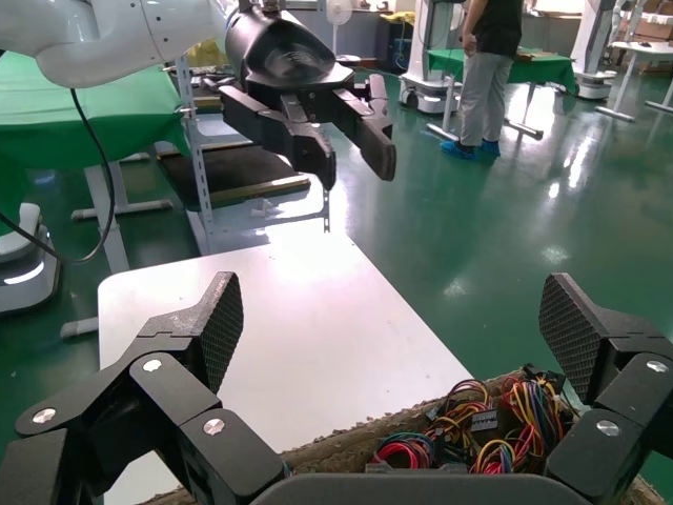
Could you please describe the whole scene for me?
This is an indoor workspace with a shiny green floor, where an open black gripper is in the foreground near a white tabletop and a container of colourful wires. Another robot arm with a black gripper reaches in from the upper left. Tables with green covers, white equipment and a standing person can be seen further back.
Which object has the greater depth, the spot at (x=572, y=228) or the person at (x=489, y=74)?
the person at (x=489, y=74)
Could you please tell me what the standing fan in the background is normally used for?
Moving air to cool people.
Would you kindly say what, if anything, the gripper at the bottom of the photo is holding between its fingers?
The gripper's fingers are open and aren't holding anything between them.
